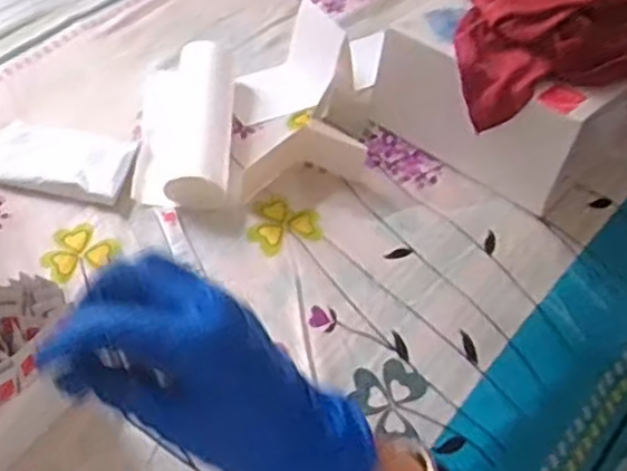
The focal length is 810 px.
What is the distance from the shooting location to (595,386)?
2.104 ft

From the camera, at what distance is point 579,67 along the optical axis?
0.675 meters

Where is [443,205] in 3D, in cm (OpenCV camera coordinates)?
(11.0, -2.5, 71.3)

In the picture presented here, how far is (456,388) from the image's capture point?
59.5 centimetres

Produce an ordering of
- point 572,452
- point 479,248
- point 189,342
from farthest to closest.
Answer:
point 479,248 → point 572,452 → point 189,342

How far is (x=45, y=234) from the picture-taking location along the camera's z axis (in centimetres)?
64.8

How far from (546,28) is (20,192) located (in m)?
0.454

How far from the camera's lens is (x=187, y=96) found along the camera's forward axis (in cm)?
76.1

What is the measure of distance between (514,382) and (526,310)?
60 millimetres

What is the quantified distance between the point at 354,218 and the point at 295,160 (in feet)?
0.285

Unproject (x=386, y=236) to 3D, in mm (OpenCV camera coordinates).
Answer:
(59, 1, 681)

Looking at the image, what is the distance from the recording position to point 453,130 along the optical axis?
72.4cm

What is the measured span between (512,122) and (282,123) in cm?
21.1

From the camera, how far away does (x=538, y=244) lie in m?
0.685

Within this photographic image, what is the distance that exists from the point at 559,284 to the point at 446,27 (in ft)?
0.784

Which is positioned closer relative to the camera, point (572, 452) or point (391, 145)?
point (572, 452)

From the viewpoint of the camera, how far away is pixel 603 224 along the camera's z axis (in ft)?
2.370

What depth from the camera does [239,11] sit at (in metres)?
0.893

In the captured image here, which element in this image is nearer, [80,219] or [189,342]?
[189,342]

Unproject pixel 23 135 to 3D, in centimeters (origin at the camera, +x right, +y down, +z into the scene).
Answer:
(-26.5, -9.2, 72.1)

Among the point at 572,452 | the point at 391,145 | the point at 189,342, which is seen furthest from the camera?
the point at 391,145

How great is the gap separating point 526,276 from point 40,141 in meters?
0.434

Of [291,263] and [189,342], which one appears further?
[291,263]
